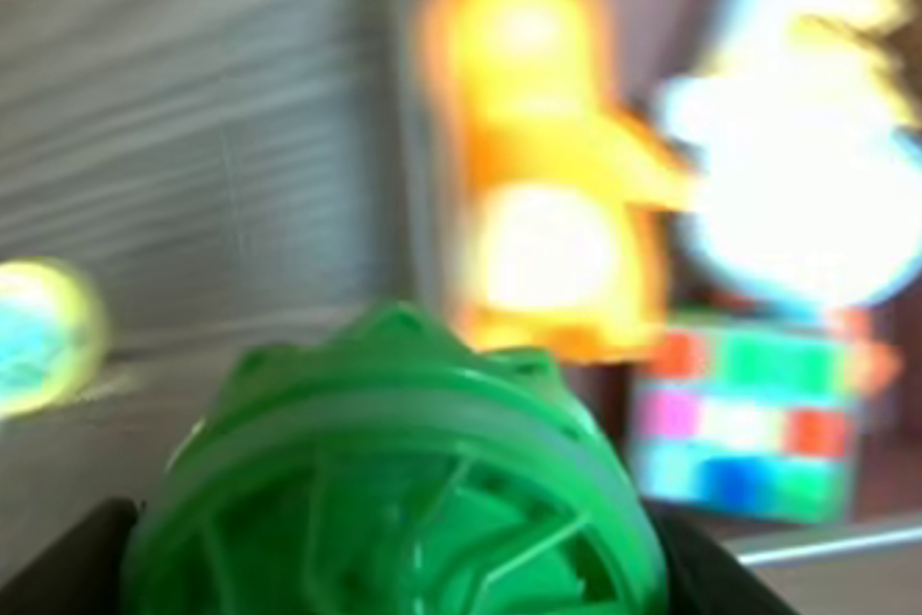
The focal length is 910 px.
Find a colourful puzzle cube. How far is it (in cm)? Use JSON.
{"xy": [742, 432], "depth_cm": 27.4}
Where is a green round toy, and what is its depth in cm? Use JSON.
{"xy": [394, 571], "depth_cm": 7.4}
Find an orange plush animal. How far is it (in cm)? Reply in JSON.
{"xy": [569, 171], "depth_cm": 27.0}
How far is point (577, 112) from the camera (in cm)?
28.0
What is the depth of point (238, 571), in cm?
7.8
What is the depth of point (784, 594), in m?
0.35
